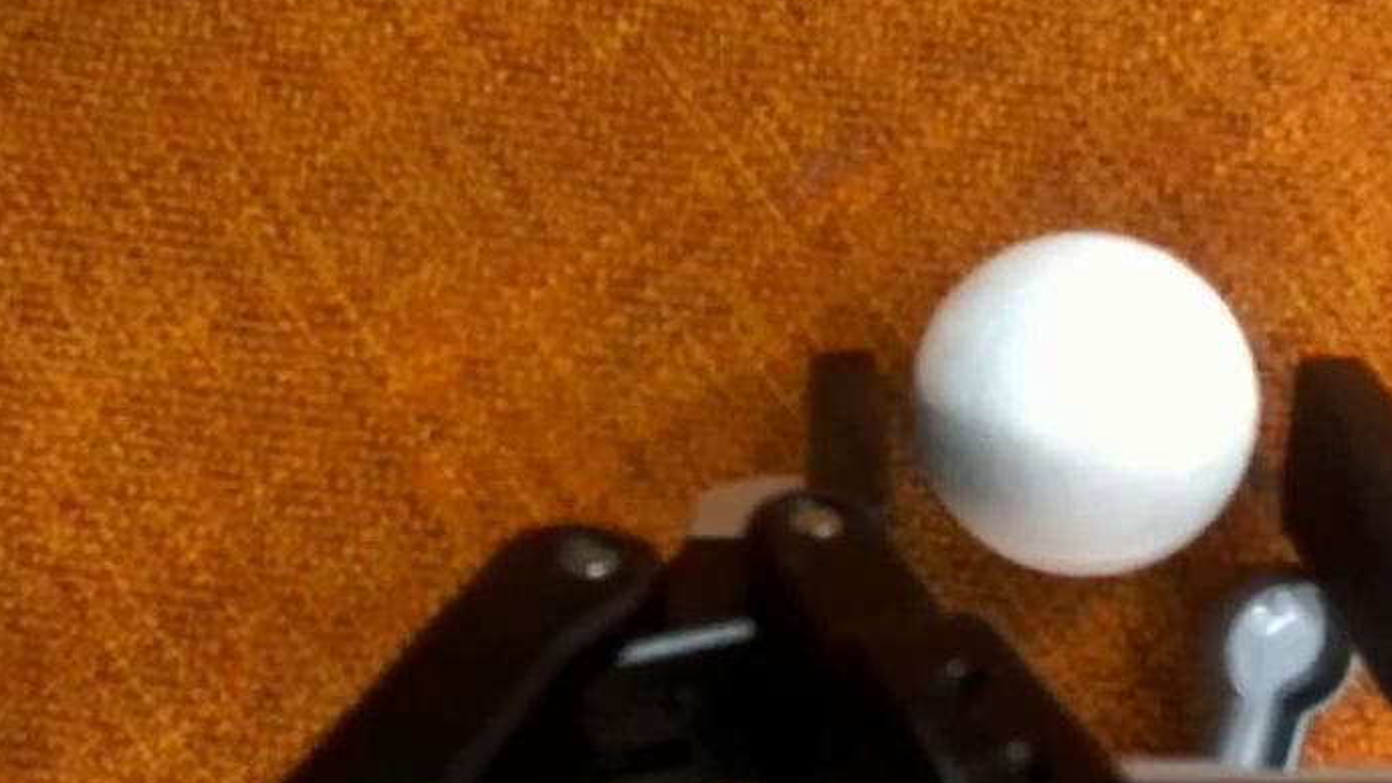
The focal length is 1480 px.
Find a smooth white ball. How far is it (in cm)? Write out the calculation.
Position in the image: (1088, 406)
Opposite edges: (1068, 232), (1105, 575)
Size in the image = √((1105 - 1068)² + (575 - 232)²) = 345 px
True size ≈ 3.7 cm
Depth = focal length × true size / size in the image = 1480 × 3.7 / 345 = 15.9 cm
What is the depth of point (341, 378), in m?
0.180
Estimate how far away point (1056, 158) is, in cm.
18.7
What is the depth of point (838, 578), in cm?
11.6
